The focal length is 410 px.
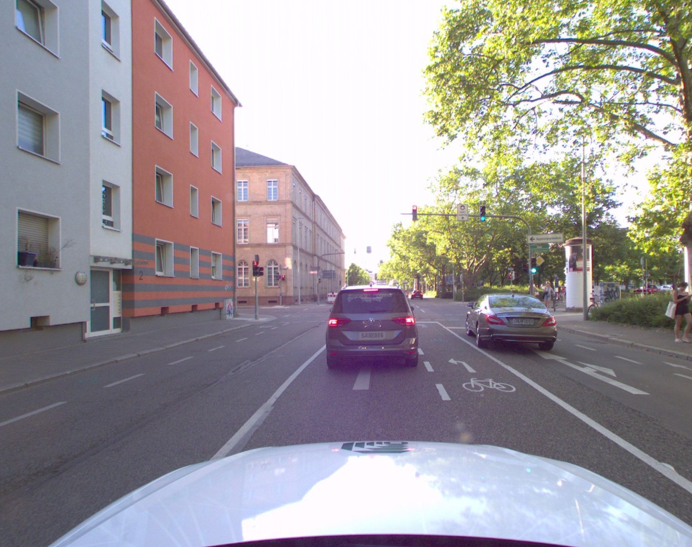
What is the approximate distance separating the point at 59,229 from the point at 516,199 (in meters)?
46.1

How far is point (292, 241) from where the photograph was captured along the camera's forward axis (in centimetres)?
4077

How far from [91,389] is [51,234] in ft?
20.5

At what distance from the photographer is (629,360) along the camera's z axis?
27.0ft

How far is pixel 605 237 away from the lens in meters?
40.4

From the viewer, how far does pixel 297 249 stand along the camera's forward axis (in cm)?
4341

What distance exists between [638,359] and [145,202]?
51.4 feet

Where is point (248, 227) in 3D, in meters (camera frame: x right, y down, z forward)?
(-9.49, -4.48, 41.16)

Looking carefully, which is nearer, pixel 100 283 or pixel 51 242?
pixel 51 242

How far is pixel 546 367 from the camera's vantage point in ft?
25.0

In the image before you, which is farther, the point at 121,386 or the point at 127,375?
the point at 127,375

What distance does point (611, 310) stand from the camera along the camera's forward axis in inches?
612

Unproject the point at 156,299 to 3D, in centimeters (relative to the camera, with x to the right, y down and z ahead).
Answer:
(-701, 96, 1564)

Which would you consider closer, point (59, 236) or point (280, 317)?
point (59, 236)

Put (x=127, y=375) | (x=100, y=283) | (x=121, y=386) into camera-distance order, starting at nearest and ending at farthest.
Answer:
(x=121, y=386) < (x=127, y=375) < (x=100, y=283)

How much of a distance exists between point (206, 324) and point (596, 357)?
15.1 meters

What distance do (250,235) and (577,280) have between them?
1161 inches

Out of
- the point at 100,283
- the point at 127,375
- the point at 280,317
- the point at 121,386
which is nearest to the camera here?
the point at 121,386

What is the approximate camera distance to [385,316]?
734 cm

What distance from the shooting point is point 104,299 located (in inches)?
535

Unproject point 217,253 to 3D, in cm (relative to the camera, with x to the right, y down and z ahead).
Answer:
(-652, -99, 2134)

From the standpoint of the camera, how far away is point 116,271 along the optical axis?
46.9ft

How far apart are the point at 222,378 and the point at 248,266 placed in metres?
34.7
